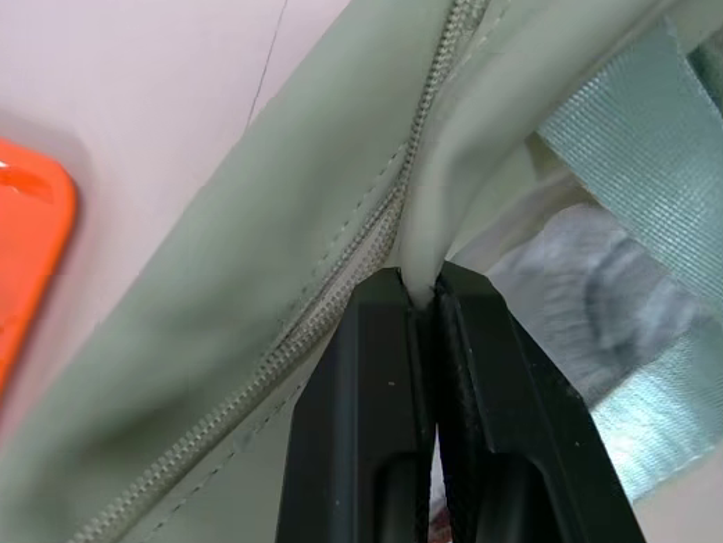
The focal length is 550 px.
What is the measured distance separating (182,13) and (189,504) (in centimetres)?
27.6

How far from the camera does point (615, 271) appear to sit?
19.1 cm

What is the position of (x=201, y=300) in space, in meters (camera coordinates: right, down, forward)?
(-0.027, 0.005, 0.094)

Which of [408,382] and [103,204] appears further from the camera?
[103,204]

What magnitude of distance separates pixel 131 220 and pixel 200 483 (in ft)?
0.706

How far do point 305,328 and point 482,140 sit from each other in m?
0.044

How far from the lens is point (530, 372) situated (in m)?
0.067

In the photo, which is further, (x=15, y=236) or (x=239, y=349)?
(x=15, y=236)

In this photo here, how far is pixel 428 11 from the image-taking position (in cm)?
8.8

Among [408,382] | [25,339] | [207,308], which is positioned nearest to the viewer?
[408,382]

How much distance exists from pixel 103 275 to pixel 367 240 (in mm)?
225

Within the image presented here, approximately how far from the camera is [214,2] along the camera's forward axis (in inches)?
11.32

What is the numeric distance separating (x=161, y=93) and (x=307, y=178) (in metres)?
0.231

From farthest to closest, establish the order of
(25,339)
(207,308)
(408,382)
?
(25,339) > (207,308) > (408,382)

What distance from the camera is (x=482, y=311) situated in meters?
0.074

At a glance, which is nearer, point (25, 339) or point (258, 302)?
point (258, 302)

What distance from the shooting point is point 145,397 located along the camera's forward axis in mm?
92

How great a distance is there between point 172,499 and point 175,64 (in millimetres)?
256

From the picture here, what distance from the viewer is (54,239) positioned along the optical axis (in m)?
0.285

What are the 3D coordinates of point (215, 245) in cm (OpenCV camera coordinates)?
(-2.5, -0.5, 9.5)

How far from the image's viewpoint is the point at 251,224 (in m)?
0.095

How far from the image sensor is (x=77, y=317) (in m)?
0.279

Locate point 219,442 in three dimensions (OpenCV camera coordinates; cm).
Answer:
(-2.5, 3.0, 9.6)
